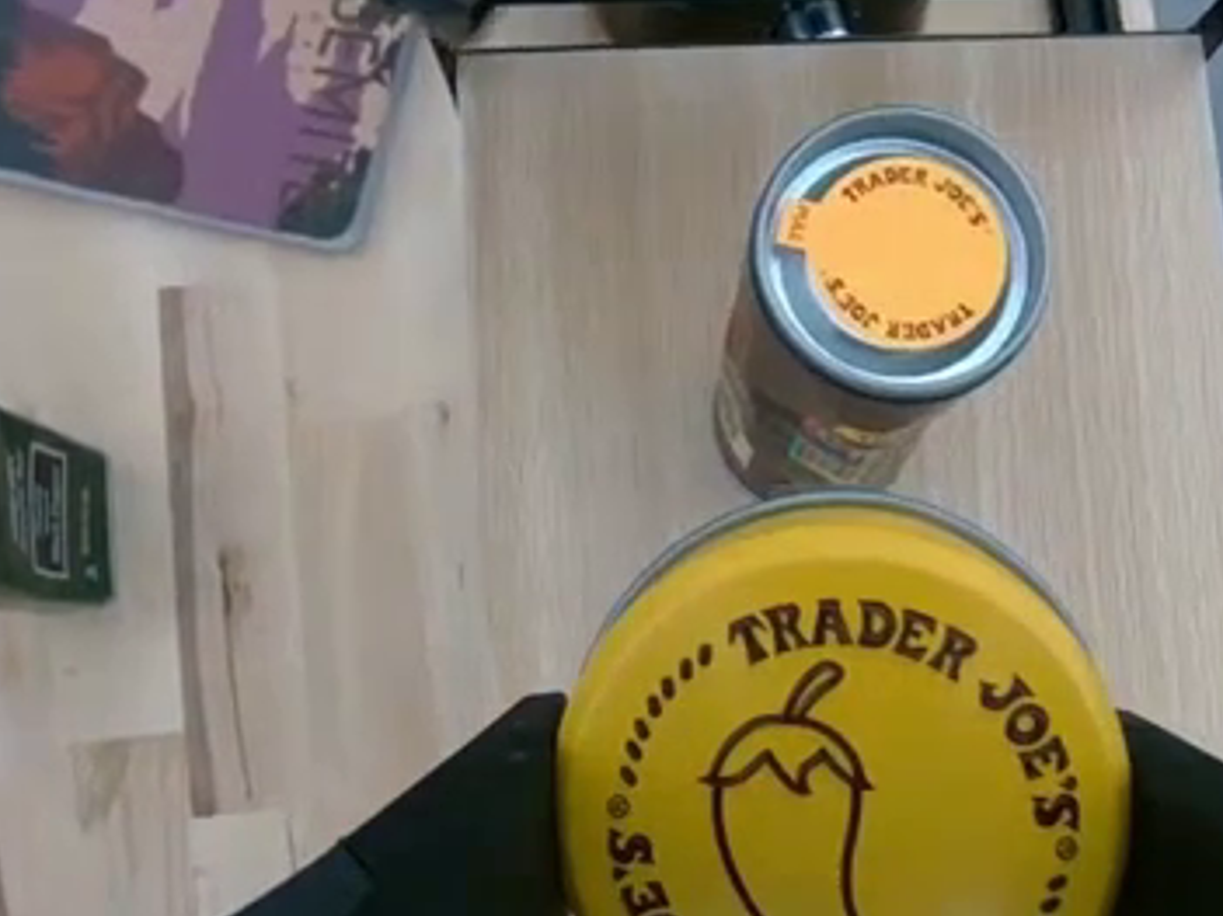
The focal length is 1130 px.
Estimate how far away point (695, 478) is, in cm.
27.6
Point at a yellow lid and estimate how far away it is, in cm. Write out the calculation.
Position in the image: (900, 238)
Opposite edges: (848, 174), (968, 337)
Apparent size = √((968 − 848)² + (337 − 174)²) = 202 px
True size ≈ 3.3 cm
Distance from the camera = focal length × true size / apparent size = 1130 × 3.3 / 202 = 18.5 cm
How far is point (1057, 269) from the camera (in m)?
0.288
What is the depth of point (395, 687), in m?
0.411
